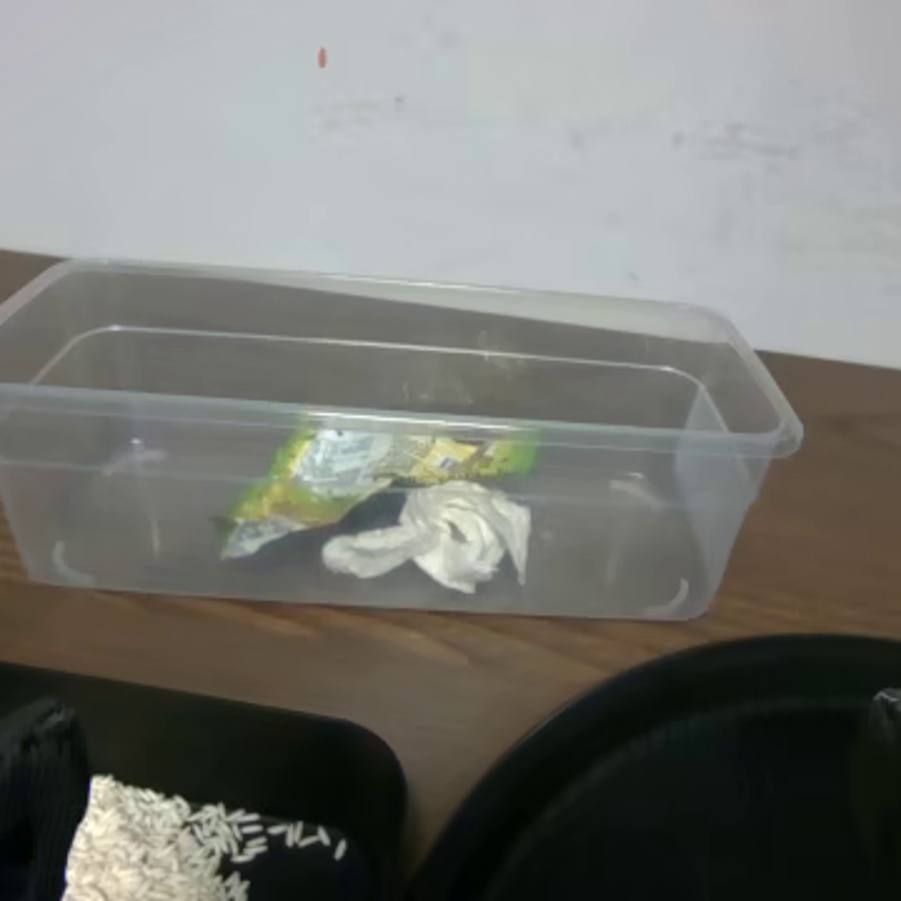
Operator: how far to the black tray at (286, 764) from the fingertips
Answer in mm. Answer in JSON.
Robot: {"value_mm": 178}
